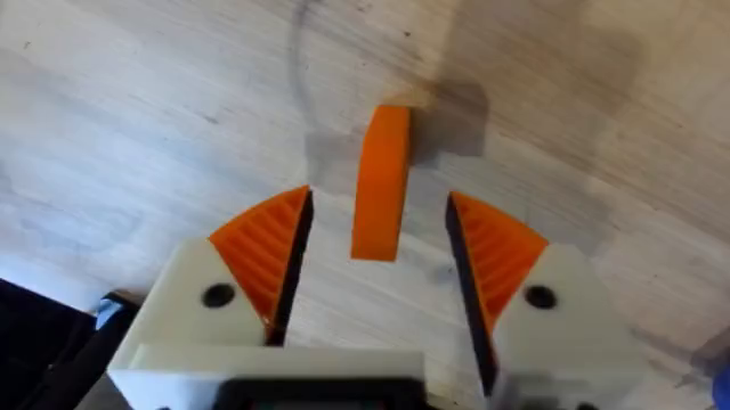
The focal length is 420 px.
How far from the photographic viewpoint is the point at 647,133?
23.0 centimetres

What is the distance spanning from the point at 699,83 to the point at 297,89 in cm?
21.5

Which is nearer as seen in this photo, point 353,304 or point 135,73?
point 135,73

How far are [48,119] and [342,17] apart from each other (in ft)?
0.698

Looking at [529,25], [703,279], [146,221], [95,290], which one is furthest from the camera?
[95,290]

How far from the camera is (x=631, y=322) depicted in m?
0.291

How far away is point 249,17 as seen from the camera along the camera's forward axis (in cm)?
23.1

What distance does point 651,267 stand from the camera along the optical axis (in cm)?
26.8

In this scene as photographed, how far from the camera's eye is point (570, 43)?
0.214 metres

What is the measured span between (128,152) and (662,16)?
0.321 m

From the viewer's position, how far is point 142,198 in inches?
11.81

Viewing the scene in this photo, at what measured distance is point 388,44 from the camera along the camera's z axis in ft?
0.745

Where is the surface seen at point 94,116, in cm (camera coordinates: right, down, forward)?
(-18.1, -5.4, 27.4)

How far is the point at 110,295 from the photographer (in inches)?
13.77

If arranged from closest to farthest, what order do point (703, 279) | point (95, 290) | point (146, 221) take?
point (703, 279)
point (146, 221)
point (95, 290)

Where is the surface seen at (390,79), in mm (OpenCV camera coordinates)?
(12, -68, 236)

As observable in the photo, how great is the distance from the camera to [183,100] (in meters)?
0.260

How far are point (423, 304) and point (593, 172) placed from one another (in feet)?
0.482

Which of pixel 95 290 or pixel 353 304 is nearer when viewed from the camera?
pixel 353 304

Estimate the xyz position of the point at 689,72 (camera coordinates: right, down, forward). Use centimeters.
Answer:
(16.3, -6.5, 21.2)

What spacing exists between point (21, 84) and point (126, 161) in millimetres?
78

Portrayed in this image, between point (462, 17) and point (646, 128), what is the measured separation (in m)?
0.118

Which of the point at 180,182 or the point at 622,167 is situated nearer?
the point at 622,167
